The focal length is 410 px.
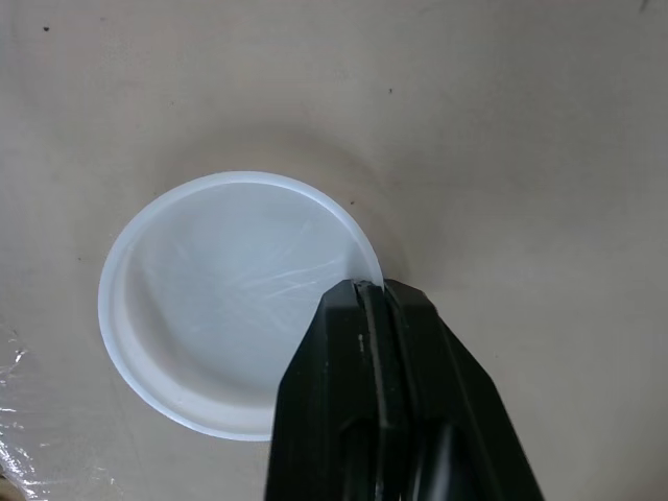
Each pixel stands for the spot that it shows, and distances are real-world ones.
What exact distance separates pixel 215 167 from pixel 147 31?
0.03 m

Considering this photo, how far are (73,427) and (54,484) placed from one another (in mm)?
27

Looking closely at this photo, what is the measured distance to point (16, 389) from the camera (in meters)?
0.12

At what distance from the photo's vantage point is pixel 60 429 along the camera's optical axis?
12.6 cm

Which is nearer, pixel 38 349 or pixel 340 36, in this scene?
pixel 340 36

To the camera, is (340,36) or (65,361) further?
(65,361)

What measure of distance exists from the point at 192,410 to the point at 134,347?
0.86 inches

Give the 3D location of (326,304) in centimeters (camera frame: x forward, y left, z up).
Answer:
(7.6, 0.2, -0.9)

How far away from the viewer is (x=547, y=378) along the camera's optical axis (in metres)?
0.12

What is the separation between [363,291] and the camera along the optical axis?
81mm

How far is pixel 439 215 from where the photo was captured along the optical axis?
10.2 cm

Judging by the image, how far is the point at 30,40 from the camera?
3.51 inches

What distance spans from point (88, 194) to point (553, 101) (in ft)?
0.38

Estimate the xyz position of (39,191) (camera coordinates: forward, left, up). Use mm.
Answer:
(100, 74, 16)

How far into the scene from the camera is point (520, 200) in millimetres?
101

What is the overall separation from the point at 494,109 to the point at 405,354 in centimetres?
6.3

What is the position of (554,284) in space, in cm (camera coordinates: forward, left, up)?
(10.8, -5.9, -0.8)

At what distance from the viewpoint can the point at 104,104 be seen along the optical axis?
0.09 metres

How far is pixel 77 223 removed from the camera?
10.2cm

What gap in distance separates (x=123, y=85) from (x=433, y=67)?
0.07 meters
